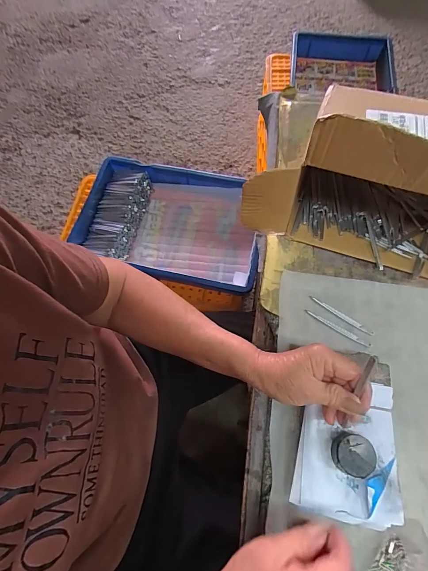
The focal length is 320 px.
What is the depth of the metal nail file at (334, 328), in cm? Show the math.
Endpoints: (304, 311), (370, 347)
Physical size ≈ 10.2 cm
Apparent size = √((370 - 304)² + (347 - 311)²) = 75 px
Distance from the camera = focal length · physical size / apparent size = 320 · 10.2 / 75 = 43.5 cm
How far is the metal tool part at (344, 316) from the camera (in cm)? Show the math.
Endpoints: (309, 297), (372, 334)
Physical size ≈ 10.1 cm
Apparent size = √((372 - 309)² + (334 - 297)²) = 73 px
Distance from the camera = focal length · physical size / apparent size = 320 · 10.1 / 73 = 44.3 cm
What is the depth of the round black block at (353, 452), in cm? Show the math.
Endpoints: (353, 433), (353, 477)
Physical size ≈ 4.6 cm
Apparent size = 477 - 433 = 44 px
Distance from the camera = focal length · physical size / apparent size = 320 · 4.6 / 44 = 33.5 cm
